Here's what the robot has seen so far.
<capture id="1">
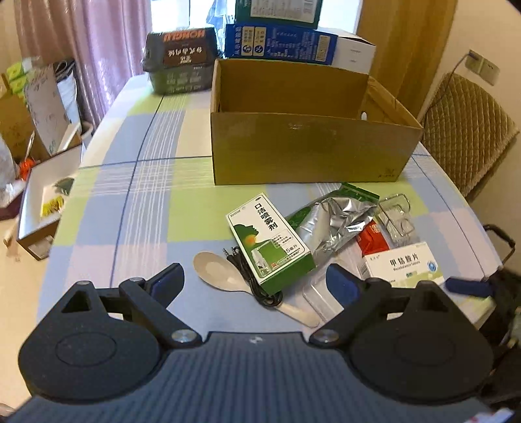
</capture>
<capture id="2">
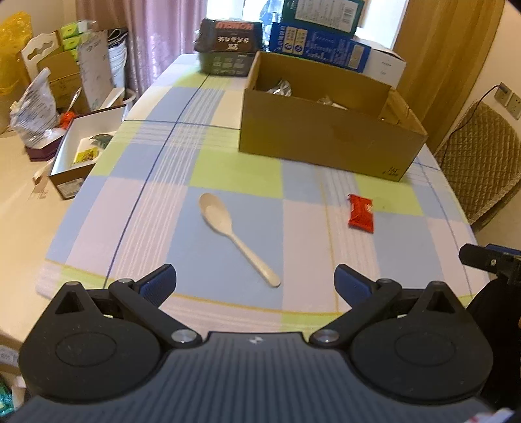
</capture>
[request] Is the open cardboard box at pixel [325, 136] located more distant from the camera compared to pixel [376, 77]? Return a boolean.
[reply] False
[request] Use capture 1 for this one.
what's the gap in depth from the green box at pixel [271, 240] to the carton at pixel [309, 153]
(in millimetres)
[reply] Around 90 millimeters, I think.
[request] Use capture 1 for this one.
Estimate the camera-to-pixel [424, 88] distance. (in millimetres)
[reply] 835 millimeters from the camera.
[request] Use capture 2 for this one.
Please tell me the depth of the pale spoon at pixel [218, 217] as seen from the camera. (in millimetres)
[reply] Somewhere near 326 millimeters.
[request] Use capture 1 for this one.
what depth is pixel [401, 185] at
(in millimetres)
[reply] The camera is 407 millimeters from pixel [401, 185].
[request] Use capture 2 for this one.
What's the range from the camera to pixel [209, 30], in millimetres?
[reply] Somewhere near 503 millimeters.
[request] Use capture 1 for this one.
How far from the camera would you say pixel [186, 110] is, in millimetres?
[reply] I'd say 503 millimeters.
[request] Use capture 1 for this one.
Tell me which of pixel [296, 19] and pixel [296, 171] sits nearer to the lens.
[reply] Pixel [296, 171] is nearer.
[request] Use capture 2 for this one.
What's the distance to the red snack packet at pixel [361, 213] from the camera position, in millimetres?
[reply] 354 millimeters, roughly.
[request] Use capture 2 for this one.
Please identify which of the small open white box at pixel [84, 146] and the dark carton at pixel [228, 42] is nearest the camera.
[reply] The dark carton is the nearer one.
